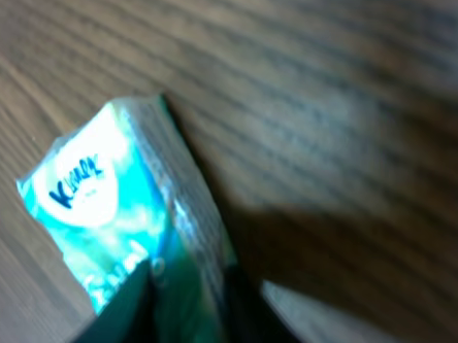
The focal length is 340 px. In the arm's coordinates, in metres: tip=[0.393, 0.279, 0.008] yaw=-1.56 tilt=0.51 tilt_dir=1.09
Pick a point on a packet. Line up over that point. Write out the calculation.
Packet: pixel (116, 194)
Where the gripper would land: (193, 278)
Offset right in the image ≈ -0.018 m
Offset up in the image ≈ 0.025 m
Image right, in the arm's axes = (cos(yaw), sin(yaw)) = (cos(-1.56), sin(-1.56)) = (0.011, -1.000)
Image up, in the arm's axes = (-sin(yaw), cos(yaw)) = (1.000, 0.011)
Move = offset right · image right + offset up · image up = -0.018 · (0.011, -1.000) + 0.025 · (1.000, 0.011) = (0.025, 0.018) m
New position = tip + move = (0.393, 0.279) + (0.025, 0.018) = (0.418, 0.297) m
Distance to move = √(0.025² + 0.018²) = 0.031 m
Lined up already (within 0.02 m)? 0.031 ≥ 0.02, so no
